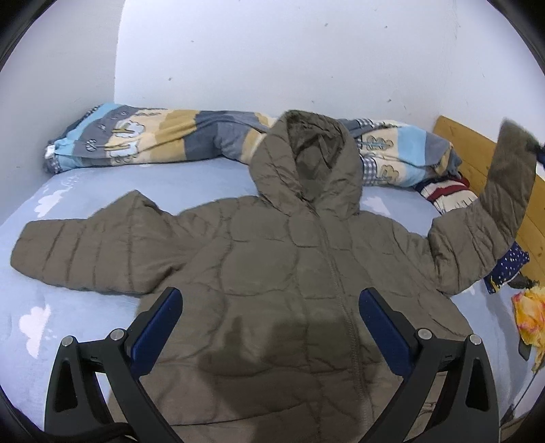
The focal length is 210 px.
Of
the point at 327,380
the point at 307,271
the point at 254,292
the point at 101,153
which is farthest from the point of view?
the point at 101,153

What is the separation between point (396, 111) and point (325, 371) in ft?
4.221

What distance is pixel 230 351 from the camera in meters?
0.181

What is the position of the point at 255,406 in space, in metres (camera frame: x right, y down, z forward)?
(-0.014, 0.162, 0.140)

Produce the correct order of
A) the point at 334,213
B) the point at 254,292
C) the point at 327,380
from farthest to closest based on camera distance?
the point at 334,213 > the point at 254,292 > the point at 327,380

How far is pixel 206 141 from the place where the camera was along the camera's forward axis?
1.831 feet

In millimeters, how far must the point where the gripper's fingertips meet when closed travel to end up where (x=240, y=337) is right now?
104

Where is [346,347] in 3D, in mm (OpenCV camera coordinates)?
(85, 133, 199)

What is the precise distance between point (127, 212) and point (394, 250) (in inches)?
18.63

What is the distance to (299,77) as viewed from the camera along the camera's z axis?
2.696 ft

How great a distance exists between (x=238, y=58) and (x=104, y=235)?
3.143 feet

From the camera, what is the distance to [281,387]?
0.158m

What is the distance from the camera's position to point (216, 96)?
0.859 meters

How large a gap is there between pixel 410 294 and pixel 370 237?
0.466 ft

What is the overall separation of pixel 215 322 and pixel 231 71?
1.039 meters

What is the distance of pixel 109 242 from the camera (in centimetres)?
24.0

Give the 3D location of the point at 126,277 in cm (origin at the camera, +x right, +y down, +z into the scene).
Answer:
(-18.0, 6.1, 21.3)

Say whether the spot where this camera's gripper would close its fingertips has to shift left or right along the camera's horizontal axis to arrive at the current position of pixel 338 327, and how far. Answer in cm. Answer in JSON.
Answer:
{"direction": "right", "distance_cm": 7.9}

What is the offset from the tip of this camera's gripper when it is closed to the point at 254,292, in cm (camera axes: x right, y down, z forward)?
(-1.9, 4.2, 11.3)

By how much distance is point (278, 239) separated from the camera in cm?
33.1

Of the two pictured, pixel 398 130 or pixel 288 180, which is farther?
pixel 398 130

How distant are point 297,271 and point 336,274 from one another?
5.9cm

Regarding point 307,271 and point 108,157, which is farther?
point 108,157

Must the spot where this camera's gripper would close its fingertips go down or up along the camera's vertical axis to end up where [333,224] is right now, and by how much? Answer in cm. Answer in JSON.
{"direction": "up", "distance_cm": 4.2}

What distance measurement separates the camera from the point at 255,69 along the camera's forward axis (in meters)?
0.786

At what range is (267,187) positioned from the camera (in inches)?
16.07
